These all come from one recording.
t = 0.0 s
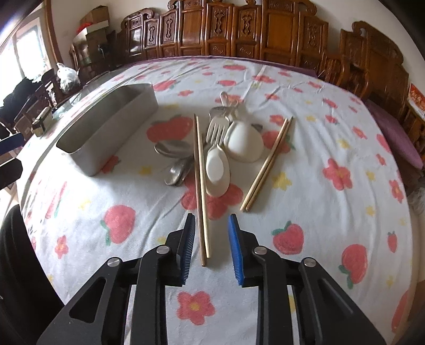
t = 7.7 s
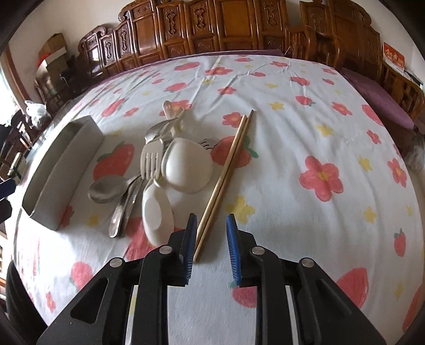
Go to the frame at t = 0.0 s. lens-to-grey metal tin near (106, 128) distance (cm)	19.8
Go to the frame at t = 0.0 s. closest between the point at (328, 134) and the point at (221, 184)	point at (221, 184)
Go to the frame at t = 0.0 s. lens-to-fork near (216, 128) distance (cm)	20.5
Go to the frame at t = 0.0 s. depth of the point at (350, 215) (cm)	14.5
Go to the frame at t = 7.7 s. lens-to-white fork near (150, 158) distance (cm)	16.1
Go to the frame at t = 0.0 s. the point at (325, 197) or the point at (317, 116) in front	point at (325, 197)
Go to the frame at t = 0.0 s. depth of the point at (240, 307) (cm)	10.8
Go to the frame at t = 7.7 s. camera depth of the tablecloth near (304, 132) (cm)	18.4
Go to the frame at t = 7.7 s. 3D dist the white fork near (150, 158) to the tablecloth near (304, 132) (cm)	19.2
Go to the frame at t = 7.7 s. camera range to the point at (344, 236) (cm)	10.8
